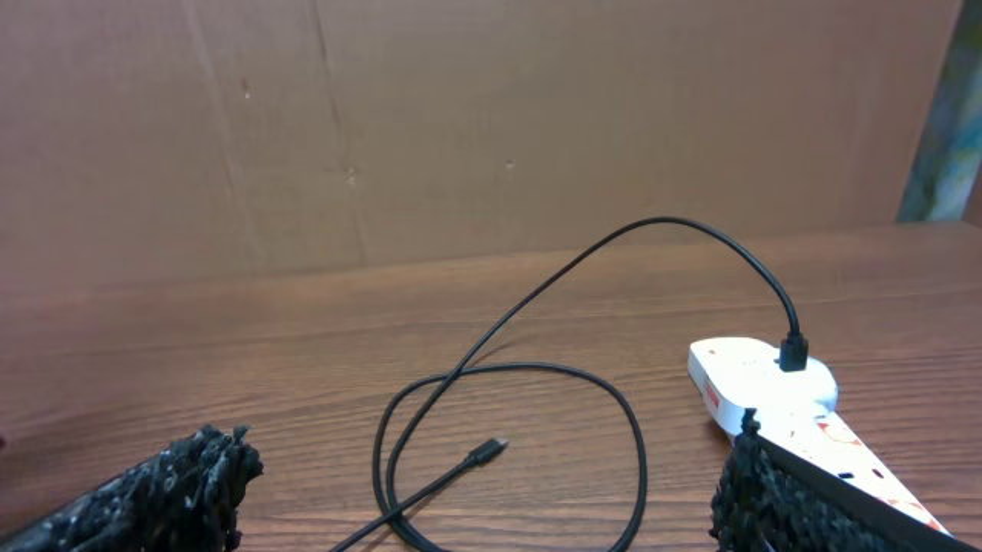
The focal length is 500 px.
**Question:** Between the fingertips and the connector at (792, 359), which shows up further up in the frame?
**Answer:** The connector at (792, 359)

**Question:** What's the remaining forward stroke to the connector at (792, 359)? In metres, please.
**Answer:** 0.175 m

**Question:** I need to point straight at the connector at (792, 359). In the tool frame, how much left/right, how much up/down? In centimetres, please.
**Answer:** Right: 18.0 cm, down: 9.6 cm

